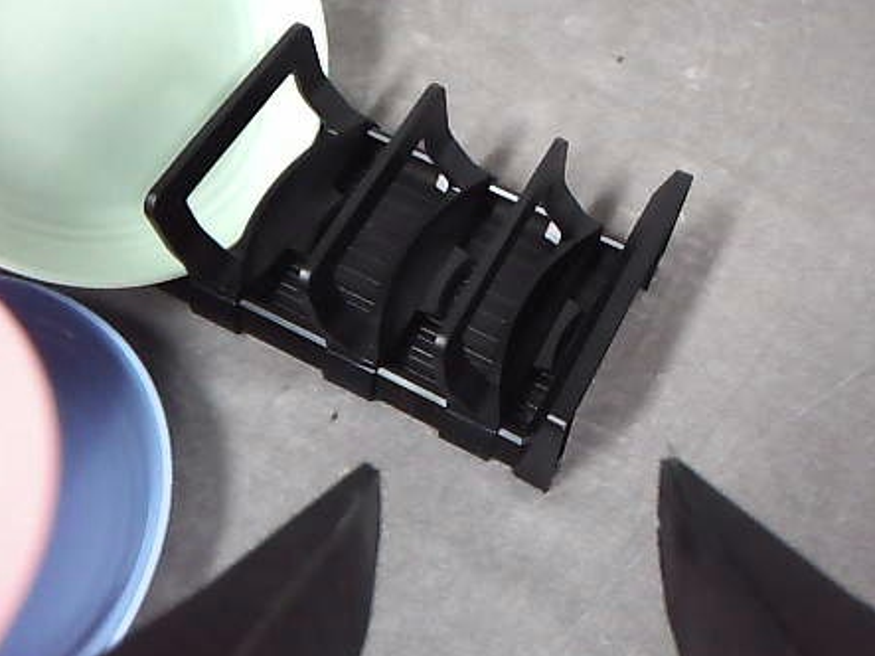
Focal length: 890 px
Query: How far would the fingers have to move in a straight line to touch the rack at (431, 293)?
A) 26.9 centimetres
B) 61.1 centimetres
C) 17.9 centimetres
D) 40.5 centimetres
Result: A)
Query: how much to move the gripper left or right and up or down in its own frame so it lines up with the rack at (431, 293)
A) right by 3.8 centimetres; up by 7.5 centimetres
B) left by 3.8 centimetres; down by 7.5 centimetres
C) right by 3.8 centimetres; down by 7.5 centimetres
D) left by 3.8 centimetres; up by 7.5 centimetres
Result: B)
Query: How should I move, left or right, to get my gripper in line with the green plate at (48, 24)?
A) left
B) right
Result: A)
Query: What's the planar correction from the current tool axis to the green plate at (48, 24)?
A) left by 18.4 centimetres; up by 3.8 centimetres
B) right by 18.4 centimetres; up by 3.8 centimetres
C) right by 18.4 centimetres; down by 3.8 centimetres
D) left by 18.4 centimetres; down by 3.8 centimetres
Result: A)
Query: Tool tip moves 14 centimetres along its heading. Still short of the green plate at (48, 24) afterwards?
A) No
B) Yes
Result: B)
